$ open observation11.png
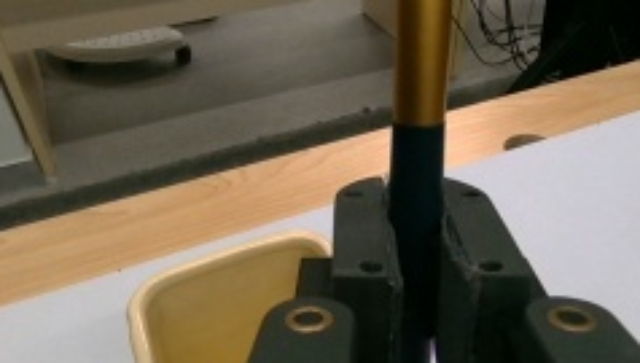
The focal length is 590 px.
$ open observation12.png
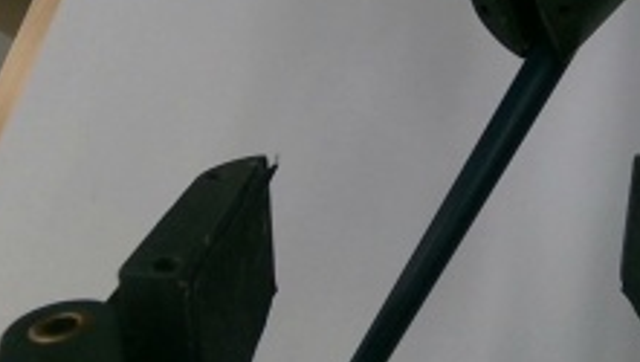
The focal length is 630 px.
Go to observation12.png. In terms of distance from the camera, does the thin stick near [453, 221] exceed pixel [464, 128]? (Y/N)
N.
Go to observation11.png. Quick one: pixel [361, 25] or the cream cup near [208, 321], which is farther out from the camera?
Pixel [361, 25].
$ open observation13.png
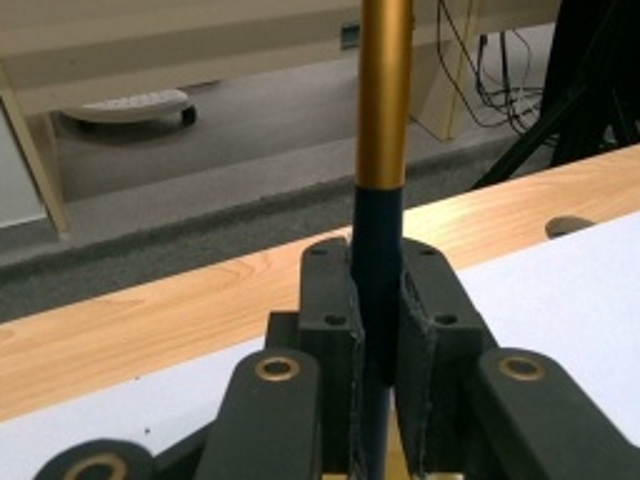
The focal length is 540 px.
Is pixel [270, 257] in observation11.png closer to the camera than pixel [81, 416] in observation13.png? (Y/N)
Y.
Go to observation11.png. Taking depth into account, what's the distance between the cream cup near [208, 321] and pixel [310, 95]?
148.6 cm.
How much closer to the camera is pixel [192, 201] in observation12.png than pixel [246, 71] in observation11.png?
172.4 cm.
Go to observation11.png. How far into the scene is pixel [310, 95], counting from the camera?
169.8 cm.
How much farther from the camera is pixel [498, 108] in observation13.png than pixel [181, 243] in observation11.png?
143.2 cm.
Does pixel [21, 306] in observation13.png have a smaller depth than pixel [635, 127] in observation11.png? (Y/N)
N.
